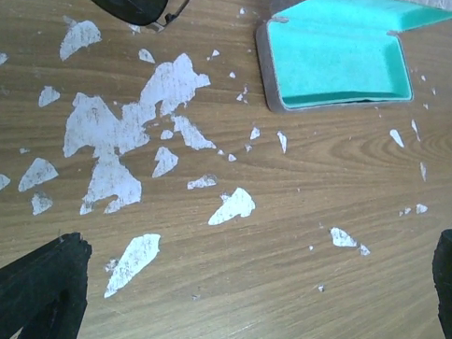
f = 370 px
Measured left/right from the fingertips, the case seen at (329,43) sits 6 cm to the right.
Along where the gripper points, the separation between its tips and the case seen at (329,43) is 23 cm.
